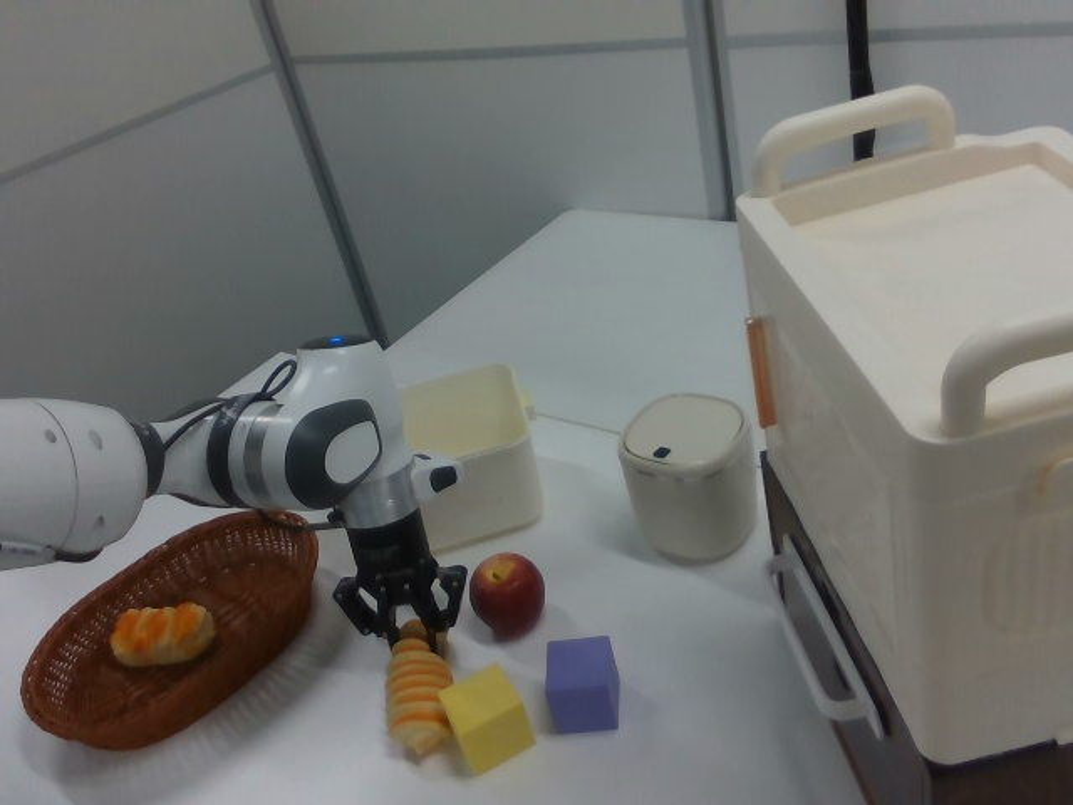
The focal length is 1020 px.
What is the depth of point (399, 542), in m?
0.98
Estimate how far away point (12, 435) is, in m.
0.62
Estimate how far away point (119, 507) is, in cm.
67.2
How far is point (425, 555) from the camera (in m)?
1.01
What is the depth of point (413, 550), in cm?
99.2
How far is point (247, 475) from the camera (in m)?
0.86
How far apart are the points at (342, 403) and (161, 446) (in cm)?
15.4
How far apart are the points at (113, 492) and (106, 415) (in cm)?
5.7
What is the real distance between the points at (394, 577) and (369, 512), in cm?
9.6
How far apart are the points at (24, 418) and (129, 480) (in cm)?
7.8
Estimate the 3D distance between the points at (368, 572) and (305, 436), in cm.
20.1
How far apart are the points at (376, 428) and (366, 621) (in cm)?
23.3
